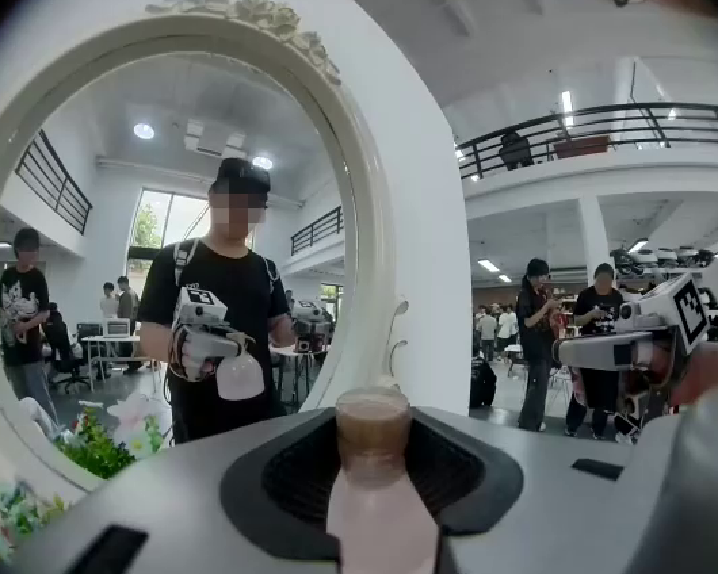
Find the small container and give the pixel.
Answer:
(381, 543)

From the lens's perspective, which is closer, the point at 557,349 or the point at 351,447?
the point at 351,447

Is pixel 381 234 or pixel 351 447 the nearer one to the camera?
pixel 351 447

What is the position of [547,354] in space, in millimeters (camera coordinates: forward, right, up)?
(1332, 1684, -570)

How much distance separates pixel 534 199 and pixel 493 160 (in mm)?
1126

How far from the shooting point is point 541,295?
4.957 feet

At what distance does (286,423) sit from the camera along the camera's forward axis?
80 mm

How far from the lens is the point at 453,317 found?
541 mm

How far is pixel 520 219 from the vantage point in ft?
7.785

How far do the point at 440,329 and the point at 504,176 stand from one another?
2.763 m

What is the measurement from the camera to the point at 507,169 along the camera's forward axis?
2.399 m

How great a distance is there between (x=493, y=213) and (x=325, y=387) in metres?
2.866

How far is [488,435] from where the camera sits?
0.195 feet

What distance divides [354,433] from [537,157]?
372.2cm

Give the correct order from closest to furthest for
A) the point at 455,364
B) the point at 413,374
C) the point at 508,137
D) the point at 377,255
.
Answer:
the point at 377,255 → the point at 413,374 → the point at 455,364 → the point at 508,137

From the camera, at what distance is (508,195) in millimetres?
2082

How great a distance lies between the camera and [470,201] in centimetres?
245.6

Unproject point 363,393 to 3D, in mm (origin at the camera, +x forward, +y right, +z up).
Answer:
(99, 2, -56)
